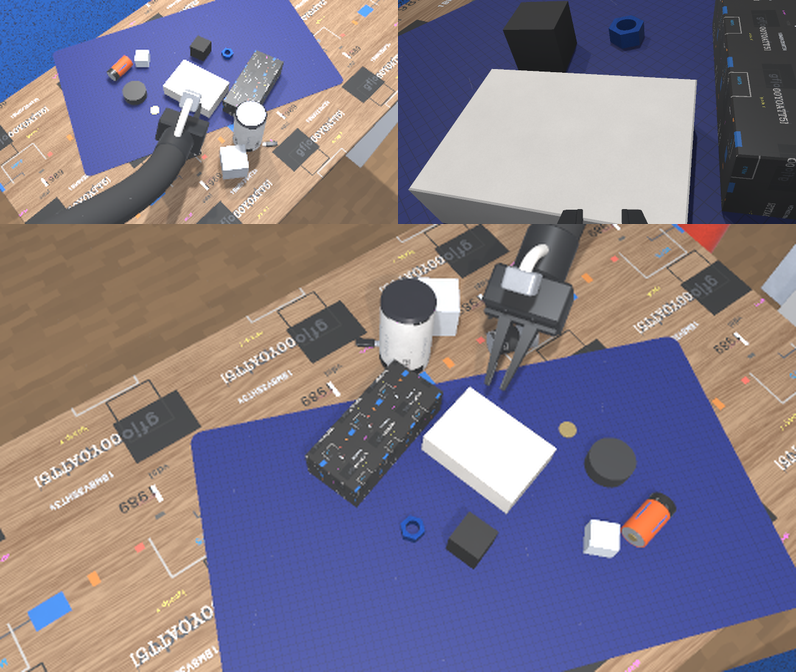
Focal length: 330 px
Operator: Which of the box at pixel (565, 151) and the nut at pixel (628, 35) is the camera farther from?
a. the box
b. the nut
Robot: b. the nut
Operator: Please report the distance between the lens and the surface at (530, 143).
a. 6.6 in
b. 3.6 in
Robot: a. 6.6 in
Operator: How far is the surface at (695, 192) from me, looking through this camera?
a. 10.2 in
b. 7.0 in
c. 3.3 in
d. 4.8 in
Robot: b. 7.0 in
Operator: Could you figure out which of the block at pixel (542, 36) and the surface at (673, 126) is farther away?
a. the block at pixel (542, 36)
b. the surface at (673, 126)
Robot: a. the block at pixel (542, 36)
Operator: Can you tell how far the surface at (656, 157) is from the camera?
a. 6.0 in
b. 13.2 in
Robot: a. 6.0 in
